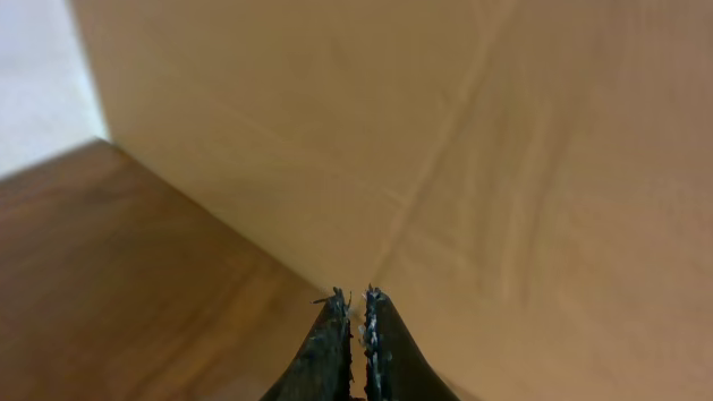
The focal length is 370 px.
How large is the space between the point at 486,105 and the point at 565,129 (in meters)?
0.042

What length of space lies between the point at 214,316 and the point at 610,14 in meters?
0.379

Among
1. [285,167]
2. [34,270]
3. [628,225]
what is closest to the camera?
[628,225]

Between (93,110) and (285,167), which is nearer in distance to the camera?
(285,167)

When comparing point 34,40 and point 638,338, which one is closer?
point 638,338

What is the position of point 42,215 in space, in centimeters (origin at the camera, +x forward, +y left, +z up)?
(40.2, 35.1, -1.7)

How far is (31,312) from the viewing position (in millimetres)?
330

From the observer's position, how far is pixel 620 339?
0.824 feet

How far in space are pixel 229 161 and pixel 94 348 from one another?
20.6cm

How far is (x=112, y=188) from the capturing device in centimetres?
44.7

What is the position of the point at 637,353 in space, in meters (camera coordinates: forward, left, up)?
(0.249, -0.190, -0.104)

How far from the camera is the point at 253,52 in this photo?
278 millimetres

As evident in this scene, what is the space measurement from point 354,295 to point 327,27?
256 mm

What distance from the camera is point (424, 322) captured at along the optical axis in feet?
1.150

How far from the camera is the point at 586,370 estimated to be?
0.926ft

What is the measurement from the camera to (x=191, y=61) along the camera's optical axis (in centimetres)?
32.0

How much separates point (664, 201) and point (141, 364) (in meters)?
0.398

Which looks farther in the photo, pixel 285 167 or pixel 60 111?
pixel 60 111

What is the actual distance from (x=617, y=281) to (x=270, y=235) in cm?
31.1

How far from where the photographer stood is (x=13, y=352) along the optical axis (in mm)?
304

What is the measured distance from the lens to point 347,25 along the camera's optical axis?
0.743ft

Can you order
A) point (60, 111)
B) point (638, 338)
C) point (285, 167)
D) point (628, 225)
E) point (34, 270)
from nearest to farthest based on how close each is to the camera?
point (628, 225), point (638, 338), point (285, 167), point (34, 270), point (60, 111)

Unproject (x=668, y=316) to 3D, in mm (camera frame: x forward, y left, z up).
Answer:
(223, -188, -70)
